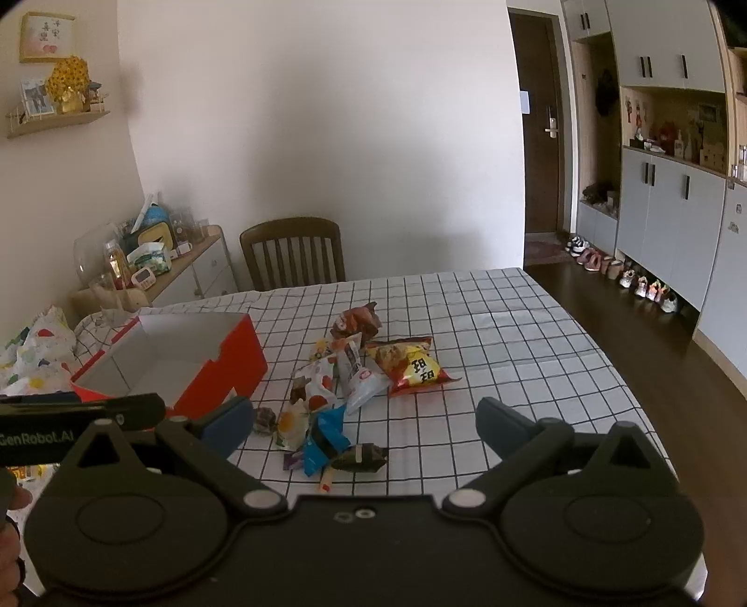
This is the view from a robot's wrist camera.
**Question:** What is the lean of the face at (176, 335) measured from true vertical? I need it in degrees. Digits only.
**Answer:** 4

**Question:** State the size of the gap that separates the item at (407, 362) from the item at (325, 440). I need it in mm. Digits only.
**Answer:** 61

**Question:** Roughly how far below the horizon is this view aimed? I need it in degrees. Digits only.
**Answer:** 29

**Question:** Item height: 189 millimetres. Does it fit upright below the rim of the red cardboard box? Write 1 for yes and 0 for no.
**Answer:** 0

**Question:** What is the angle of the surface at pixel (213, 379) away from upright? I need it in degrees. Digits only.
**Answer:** 4

